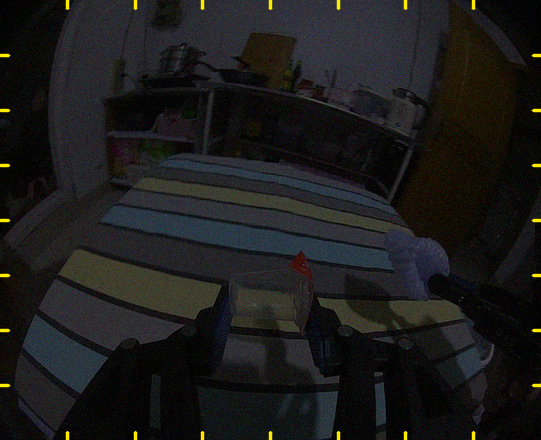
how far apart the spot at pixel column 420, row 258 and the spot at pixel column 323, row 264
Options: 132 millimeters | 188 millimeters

132 millimeters

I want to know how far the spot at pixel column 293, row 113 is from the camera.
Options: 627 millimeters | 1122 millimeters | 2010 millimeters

1122 millimeters

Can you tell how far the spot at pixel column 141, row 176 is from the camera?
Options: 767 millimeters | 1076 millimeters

1076 millimeters

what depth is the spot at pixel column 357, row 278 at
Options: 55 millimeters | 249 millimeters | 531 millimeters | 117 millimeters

249 millimeters

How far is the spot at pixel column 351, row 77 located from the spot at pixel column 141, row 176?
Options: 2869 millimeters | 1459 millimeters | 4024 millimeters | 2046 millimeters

1459 millimeters

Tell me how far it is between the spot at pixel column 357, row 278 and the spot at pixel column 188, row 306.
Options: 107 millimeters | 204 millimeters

204 millimeters

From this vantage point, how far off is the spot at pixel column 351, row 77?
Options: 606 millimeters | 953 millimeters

953 millimeters

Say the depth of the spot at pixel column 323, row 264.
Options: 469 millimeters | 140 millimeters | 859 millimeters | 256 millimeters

256 millimeters

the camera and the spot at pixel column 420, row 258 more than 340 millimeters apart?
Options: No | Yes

No

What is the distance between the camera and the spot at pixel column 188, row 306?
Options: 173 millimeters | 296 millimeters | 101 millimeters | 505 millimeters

173 millimeters

